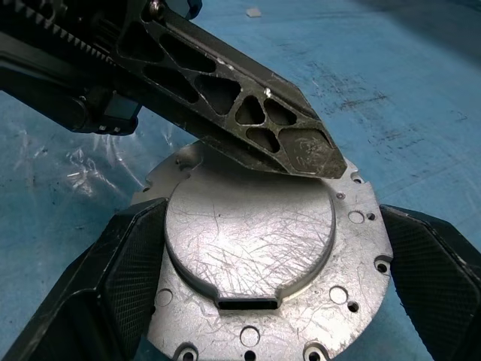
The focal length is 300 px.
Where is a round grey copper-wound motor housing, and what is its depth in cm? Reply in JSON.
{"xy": [274, 272], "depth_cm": 7.8}
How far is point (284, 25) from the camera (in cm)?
32.7
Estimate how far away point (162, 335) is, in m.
0.07
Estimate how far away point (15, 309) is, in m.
0.11
